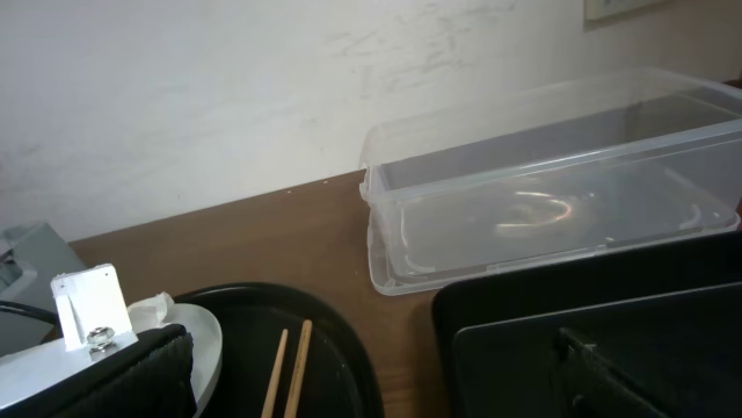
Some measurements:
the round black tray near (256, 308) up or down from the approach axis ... down
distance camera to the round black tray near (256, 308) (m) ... 0.379
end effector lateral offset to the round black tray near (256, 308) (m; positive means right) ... -0.113
